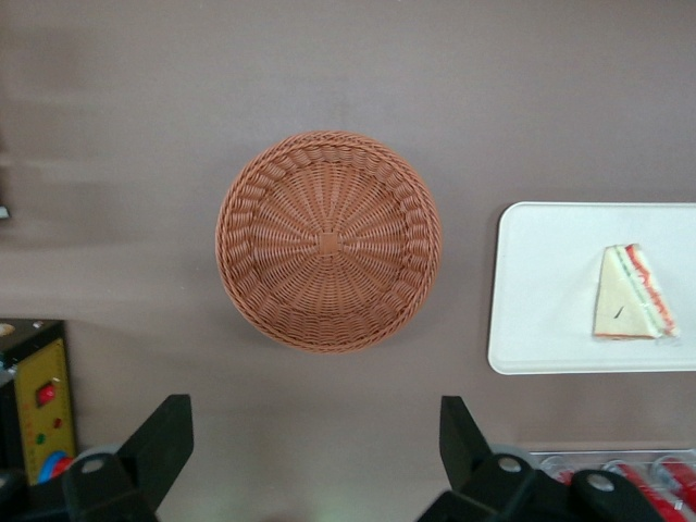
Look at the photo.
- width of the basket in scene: 290 millimetres
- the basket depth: 586 millimetres
